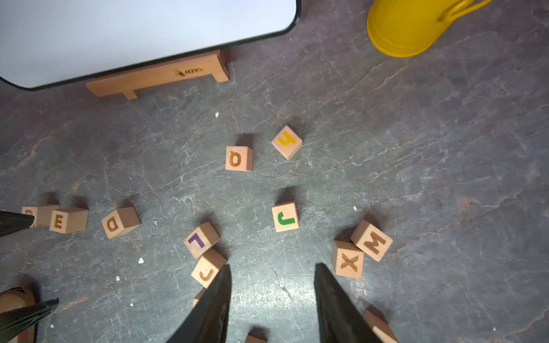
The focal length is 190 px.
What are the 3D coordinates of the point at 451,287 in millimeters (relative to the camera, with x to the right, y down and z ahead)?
(219, 136, 234)

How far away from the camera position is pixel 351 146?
0.261 m

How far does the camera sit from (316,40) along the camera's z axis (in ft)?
0.908

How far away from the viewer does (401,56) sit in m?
0.256

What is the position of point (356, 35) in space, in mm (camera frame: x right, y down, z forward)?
(119, -171, 268)

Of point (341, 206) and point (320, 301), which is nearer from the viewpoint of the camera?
point (320, 301)

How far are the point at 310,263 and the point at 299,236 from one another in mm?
36

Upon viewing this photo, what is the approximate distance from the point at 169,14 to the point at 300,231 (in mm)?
288

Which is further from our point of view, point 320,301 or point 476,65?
point 476,65

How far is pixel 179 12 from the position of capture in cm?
21.1

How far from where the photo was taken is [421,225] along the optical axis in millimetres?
243

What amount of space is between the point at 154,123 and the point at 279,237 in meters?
0.257

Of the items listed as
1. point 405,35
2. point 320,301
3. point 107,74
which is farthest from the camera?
point 107,74

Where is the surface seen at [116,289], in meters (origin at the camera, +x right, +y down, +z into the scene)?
(-0.243, 0.179, 0.302)

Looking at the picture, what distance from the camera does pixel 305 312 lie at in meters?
0.257

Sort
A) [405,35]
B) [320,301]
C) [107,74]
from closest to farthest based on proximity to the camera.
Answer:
[320,301] < [405,35] < [107,74]

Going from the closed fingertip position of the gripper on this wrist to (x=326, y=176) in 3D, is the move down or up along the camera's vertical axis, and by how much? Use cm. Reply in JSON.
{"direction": "up", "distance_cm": 4.0}

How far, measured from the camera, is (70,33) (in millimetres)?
225

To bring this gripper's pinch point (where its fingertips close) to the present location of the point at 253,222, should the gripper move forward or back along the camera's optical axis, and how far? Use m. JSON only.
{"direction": "forward", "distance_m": 0.180}

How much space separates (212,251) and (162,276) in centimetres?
9.3

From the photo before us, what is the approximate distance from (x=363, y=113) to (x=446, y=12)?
0.113 metres

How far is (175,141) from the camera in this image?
0.991ft

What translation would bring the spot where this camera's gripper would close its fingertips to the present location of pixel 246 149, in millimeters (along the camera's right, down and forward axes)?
(-34, -73, 158)

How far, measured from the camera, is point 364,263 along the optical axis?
250 mm

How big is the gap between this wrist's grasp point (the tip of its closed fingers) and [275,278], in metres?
0.194

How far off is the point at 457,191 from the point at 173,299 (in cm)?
41.1

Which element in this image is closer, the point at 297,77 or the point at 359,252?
the point at 359,252
